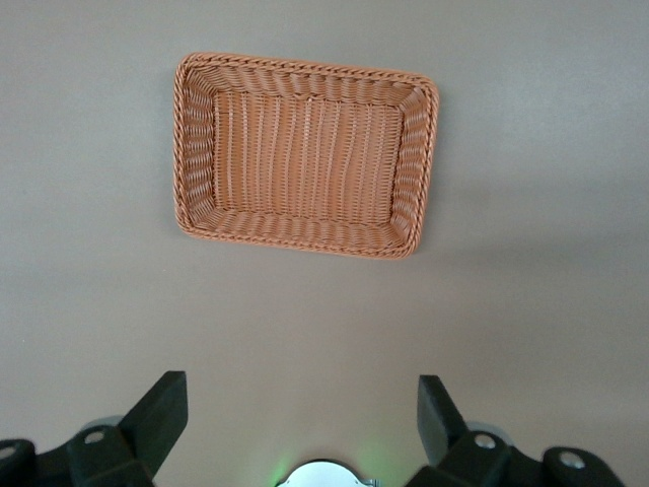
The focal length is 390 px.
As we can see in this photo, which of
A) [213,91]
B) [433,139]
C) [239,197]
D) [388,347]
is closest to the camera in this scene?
[433,139]

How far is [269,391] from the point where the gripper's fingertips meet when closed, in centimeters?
55.4

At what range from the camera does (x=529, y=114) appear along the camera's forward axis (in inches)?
21.79

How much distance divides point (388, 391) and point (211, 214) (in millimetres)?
413

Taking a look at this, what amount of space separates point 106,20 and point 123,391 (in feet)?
1.942

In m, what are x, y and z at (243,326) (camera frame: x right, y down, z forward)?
(-0.139, 0.130, 0.651)

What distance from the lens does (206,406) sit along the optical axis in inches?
27.20

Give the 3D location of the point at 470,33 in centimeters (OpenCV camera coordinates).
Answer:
(19.4, -29.2, 53.2)

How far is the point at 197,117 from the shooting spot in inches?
21.35

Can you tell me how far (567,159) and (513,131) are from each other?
0.297 ft

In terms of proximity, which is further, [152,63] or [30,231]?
[30,231]

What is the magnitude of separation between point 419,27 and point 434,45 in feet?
0.101

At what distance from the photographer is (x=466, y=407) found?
2.203ft

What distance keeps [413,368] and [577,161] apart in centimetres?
40.5

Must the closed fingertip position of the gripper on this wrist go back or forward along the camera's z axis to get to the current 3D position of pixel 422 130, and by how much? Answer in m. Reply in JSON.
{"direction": "forward", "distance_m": 0.352}

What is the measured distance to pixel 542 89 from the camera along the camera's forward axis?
0.545 meters

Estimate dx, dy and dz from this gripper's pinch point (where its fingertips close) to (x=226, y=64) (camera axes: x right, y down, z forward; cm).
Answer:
(-11.8, -29.4, 33.1)

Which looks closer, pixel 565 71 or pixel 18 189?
pixel 565 71

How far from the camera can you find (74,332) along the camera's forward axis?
0.666m

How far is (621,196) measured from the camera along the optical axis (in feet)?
1.888

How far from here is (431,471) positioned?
87mm

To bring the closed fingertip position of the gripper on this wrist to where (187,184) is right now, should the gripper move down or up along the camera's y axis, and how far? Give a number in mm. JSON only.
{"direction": "up", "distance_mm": 151}

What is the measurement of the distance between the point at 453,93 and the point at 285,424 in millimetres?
604

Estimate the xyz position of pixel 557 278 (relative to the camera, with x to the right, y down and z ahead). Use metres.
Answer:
(0.359, 0.048, 0.610)

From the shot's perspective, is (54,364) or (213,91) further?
(54,364)

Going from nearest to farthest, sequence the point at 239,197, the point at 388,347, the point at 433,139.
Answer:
the point at 433,139
the point at 239,197
the point at 388,347

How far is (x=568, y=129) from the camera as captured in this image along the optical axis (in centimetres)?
55.6
